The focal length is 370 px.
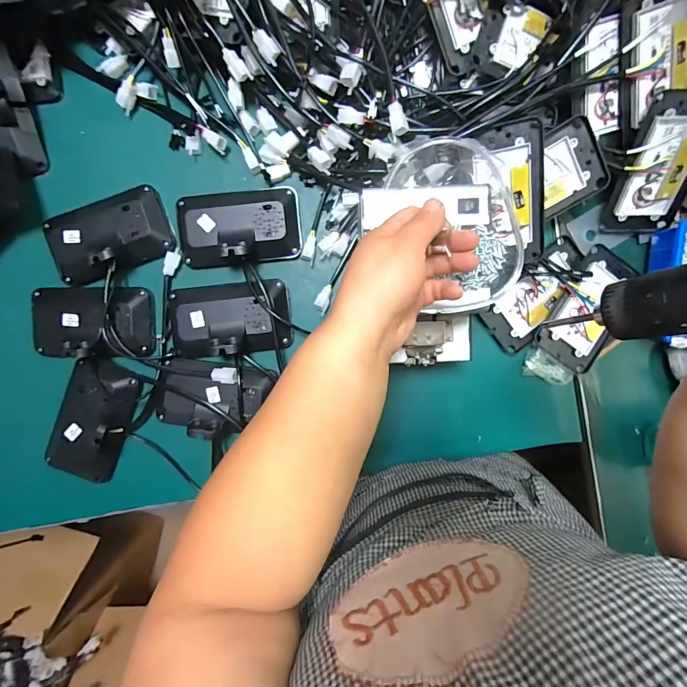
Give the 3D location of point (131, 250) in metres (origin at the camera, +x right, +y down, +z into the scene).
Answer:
(-0.280, -0.123, 0.493)

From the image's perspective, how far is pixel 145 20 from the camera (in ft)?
1.498

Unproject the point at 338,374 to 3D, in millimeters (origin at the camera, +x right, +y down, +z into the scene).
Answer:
(-3, 20, 245)

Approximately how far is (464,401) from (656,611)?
341 mm

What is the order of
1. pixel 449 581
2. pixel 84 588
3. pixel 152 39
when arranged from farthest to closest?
pixel 84 588, pixel 152 39, pixel 449 581

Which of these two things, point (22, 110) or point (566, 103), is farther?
point (22, 110)

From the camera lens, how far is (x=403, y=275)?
0.252 m

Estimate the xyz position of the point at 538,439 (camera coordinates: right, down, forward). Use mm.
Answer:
(266, 131, 507)

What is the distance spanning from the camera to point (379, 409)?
277 mm

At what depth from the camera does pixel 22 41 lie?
1.541 feet

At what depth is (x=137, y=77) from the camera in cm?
47.7

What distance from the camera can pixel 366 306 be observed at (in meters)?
0.250

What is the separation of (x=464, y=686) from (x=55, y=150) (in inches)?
27.33

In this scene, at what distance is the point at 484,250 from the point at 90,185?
0.538 m

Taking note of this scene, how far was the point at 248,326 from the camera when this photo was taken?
48.6cm

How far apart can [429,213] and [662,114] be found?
1.149 ft

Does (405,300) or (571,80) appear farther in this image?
(571,80)

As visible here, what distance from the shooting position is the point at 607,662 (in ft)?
0.543

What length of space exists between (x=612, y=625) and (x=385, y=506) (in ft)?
0.671

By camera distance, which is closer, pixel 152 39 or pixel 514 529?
pixel 514 529

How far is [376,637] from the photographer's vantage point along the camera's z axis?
0.212 meters

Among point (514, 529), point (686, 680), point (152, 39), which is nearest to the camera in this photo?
point (686, 680)

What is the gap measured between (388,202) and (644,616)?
1.101 feet
